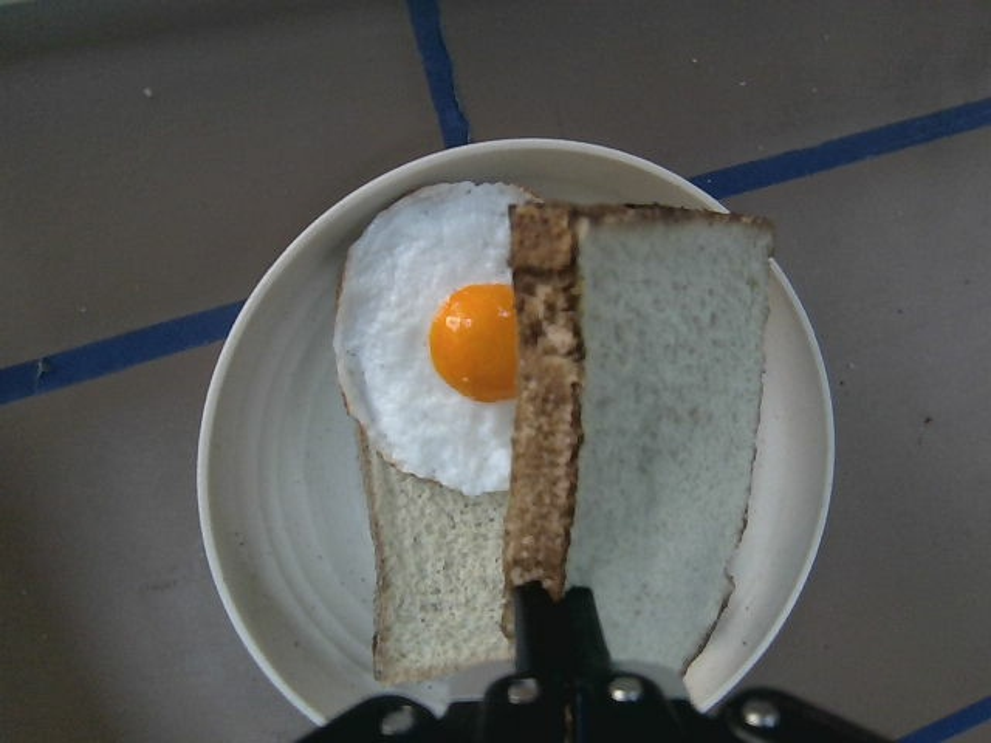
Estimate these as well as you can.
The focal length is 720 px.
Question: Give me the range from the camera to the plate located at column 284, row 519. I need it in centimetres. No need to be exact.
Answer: Approx. 21 centimetres.

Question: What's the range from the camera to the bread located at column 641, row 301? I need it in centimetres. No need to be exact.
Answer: Approx. 15 centimetres.

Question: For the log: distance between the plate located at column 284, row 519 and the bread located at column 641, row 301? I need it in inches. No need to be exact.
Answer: Approx. 5 inches.

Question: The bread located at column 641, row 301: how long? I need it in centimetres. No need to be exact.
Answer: Approx. 10 centimetres.

